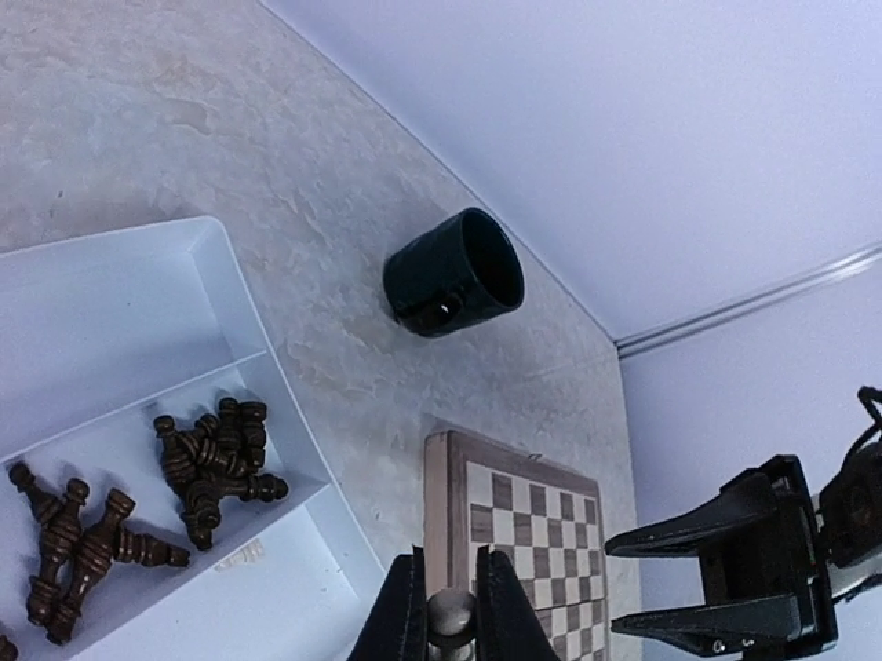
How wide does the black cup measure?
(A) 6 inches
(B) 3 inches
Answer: B
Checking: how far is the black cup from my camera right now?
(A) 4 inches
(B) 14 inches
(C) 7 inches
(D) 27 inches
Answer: B
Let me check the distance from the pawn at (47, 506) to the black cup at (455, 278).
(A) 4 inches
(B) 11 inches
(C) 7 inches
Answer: B
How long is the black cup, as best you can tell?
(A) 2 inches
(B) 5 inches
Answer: B
